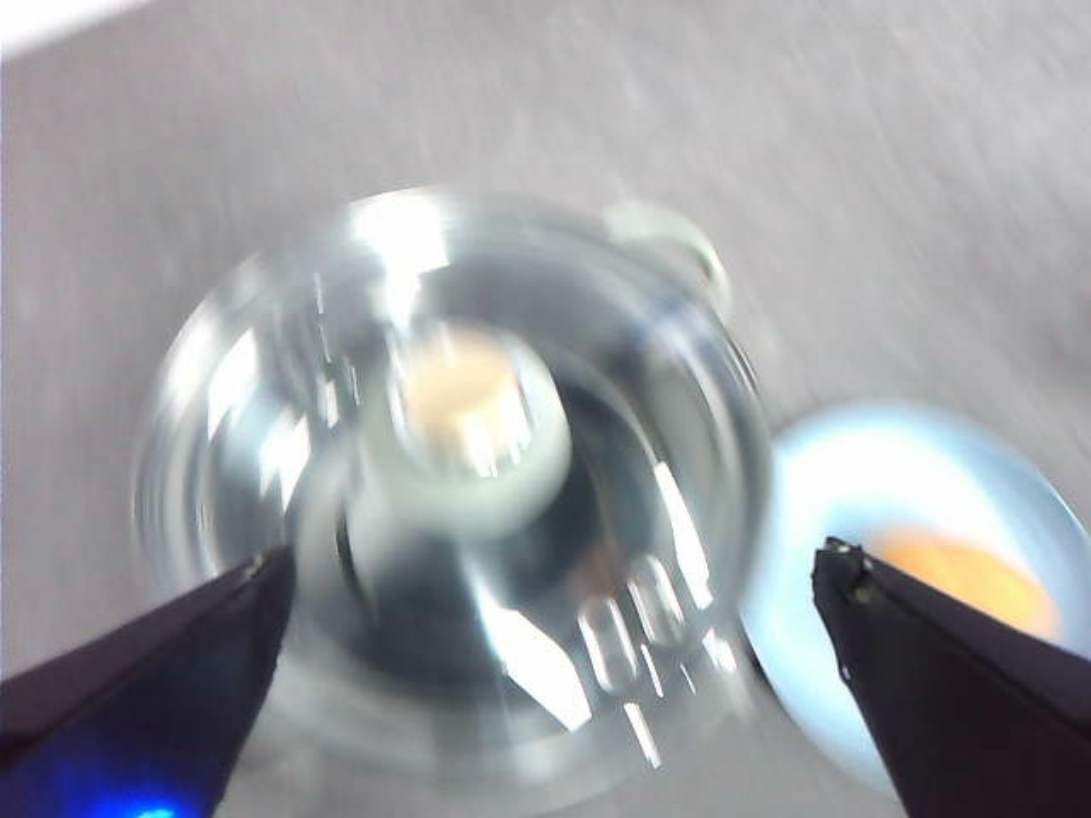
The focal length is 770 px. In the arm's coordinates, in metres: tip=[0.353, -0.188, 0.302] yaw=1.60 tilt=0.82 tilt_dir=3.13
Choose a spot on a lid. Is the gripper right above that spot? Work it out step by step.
Lid: pixel (490, 418)
Where the gripper would land: (538, 718)
Error right in the image ≈ -0.018 m
Error up in the image ≈ 0.073 m
Image right, in the arm's axes = (cos(yaw), sin(yaw)) = (cos(1.60), sin(1.60)) = (-0.029, 1.000)
Image up, in the arm's axes = (-sin(yaw), cos(yaw)) = (-1.000, -0.029)
Move = error right × image right + error up × image up = -0.018 × (-0.029, 1.000) + 0.073 × (-1.000, -0.029) = (-0.072, -0.020) m
Target = tip + move = (0.353, -0.188) + (-0.072, -0.020) = (0.281, -0.208) m
Distance to move = √((-0.072)² + (-0.020)²) = 0.075 m
Lined up (within 0.02 m)? 0.075 ≥ 0.02, so no
